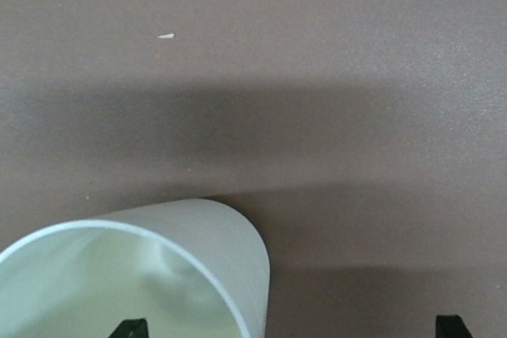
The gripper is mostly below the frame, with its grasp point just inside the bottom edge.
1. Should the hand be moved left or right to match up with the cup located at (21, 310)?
left
